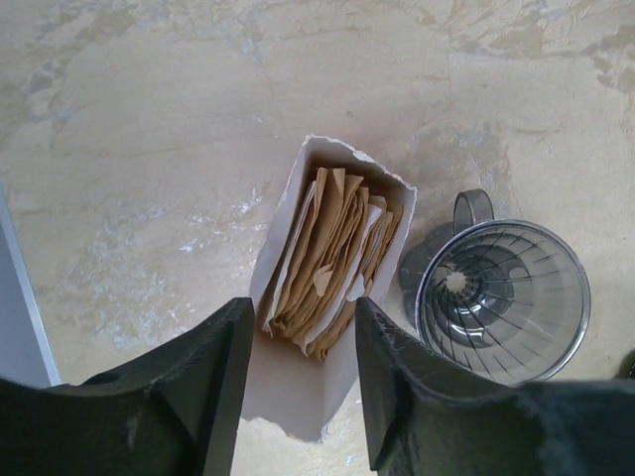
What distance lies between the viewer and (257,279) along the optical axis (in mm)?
184

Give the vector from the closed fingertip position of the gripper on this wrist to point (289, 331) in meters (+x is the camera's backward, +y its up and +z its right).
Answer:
(-0.101, -0.033, -0.013)

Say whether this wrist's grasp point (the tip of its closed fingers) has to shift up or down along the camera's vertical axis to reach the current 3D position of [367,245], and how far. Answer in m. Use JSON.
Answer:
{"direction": "up", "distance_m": 0.023}

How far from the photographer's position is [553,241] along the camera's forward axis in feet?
0.75

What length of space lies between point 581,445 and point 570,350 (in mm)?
245

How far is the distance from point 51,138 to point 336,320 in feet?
0.88

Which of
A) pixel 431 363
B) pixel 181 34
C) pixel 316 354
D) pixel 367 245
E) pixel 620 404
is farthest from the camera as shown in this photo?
pixel 181 34

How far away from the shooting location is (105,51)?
0.29m

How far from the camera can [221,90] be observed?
0.975ft

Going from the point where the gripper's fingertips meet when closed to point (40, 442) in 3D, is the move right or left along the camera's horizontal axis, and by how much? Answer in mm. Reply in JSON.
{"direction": "left", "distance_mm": 22}

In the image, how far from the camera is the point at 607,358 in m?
0.32

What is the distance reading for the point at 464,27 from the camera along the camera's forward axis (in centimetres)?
29.4

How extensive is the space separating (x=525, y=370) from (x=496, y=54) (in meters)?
0.23

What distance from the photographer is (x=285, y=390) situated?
216mm

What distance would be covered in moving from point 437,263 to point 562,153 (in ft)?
0.55

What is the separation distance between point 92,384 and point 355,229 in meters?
0.14

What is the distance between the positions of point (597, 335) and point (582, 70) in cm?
21.3

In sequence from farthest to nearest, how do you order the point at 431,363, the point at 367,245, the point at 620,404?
1. the point at 367,245
2. the point at 431,363
3. the point at 620,404

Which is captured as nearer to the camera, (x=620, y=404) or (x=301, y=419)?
(x=620, y=404)

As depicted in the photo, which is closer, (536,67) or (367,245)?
(367,245)

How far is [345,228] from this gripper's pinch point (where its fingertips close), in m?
0.06

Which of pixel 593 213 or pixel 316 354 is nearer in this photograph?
pixel 316 354

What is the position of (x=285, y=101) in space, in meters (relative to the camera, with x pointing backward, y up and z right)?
(-0.298, 0.108, -0.029)

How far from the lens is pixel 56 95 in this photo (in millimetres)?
297

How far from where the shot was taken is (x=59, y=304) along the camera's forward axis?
1.020 ft

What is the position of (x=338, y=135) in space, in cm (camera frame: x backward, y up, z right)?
(-30.0, 8.2, 1.3)

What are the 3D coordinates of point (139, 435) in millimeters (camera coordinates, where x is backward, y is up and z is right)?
(-56, -29, -27)
